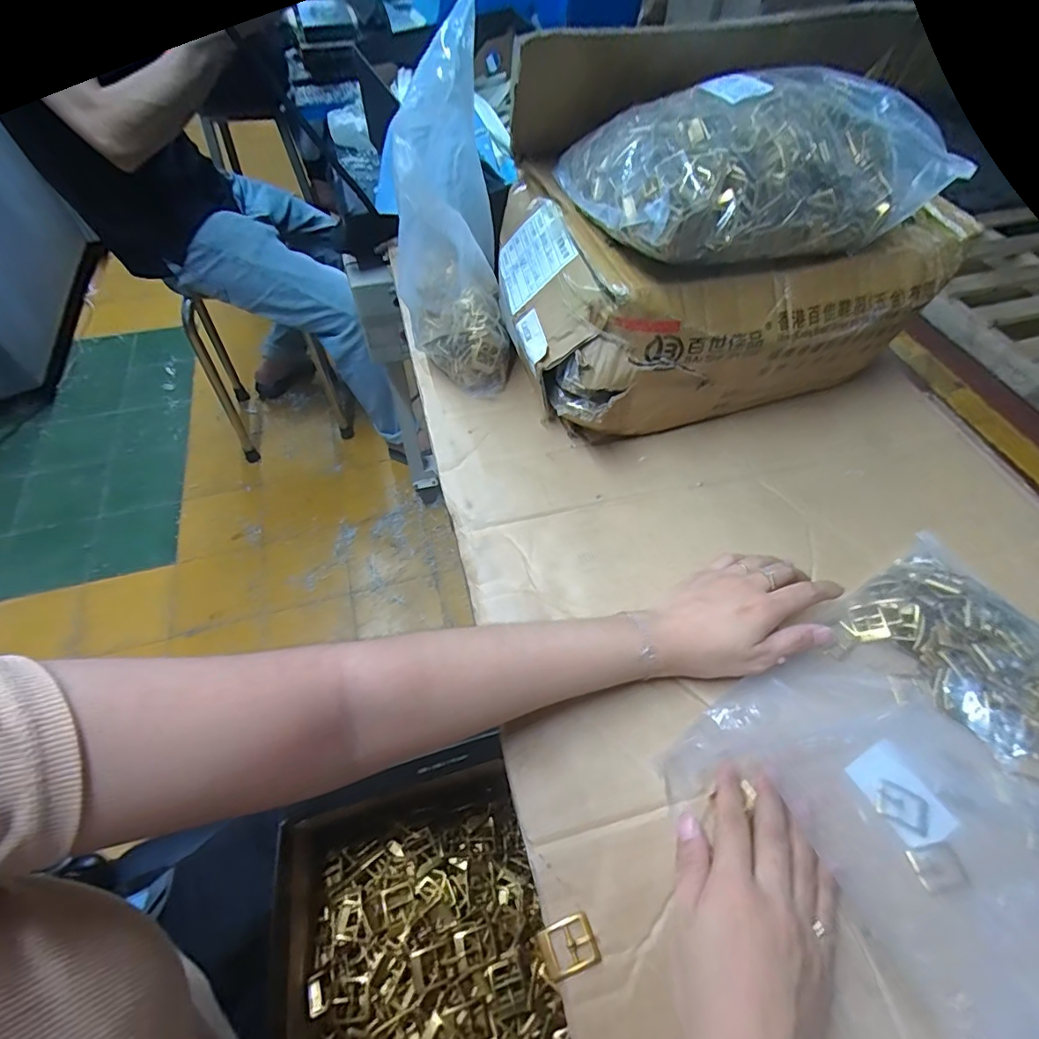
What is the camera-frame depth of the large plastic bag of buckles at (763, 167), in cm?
44.2
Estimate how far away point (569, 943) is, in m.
0.29
